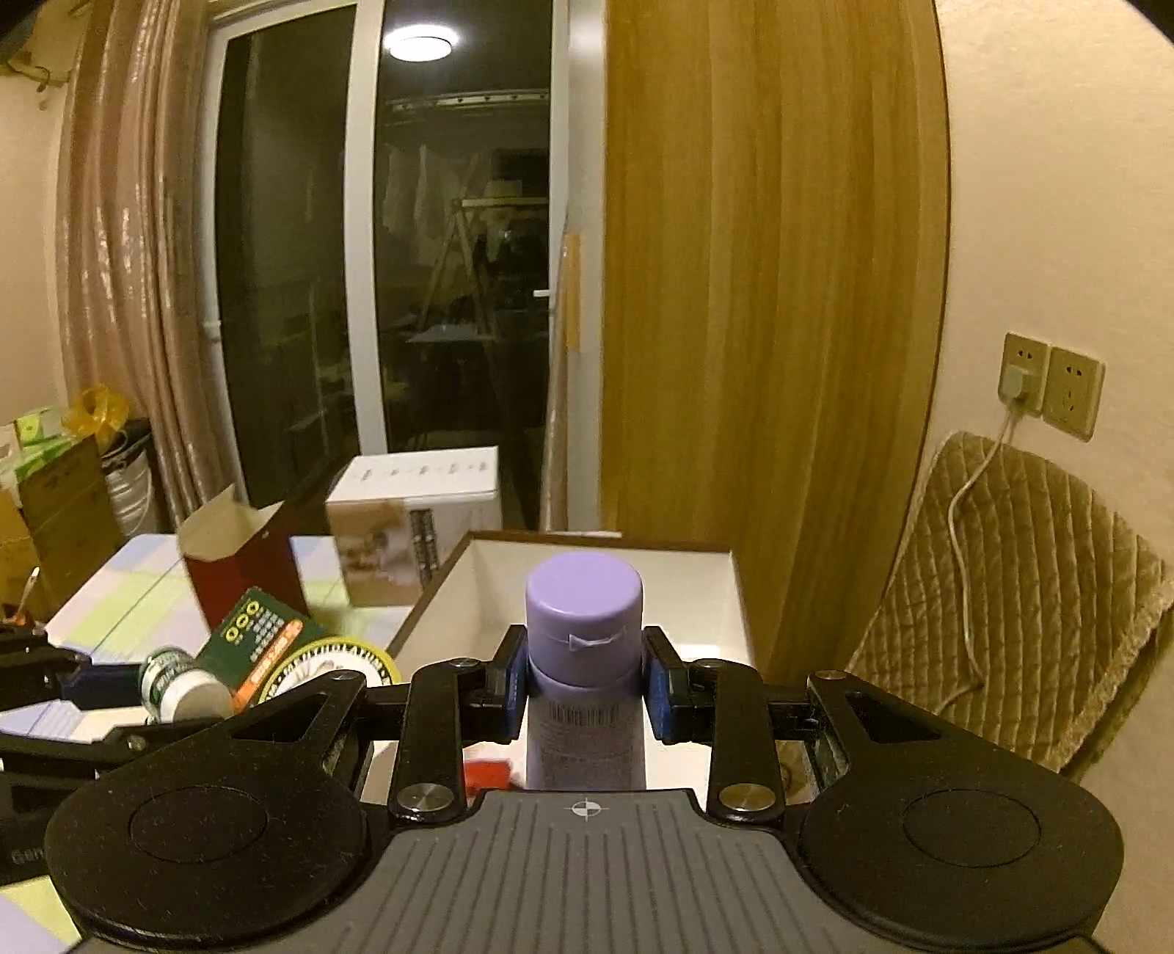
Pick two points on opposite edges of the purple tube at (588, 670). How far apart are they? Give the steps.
True span ≈ 2.3 cm
Opposite edges: (531, 670), (639, 670)
Apparent span = 639 - 531 = 108 px
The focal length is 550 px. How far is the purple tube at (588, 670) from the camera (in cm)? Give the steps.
Depth = focal length * true span / apparent span = 550 * 2.3 / 108 = 11.7 cm
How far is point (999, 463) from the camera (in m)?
0.518
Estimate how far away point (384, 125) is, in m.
1.325
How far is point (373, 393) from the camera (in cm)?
161.0
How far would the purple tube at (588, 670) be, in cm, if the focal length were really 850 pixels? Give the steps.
Depth = focal length * true span / apparent span = 850 * 2.3 / 108 = 18.1 cm
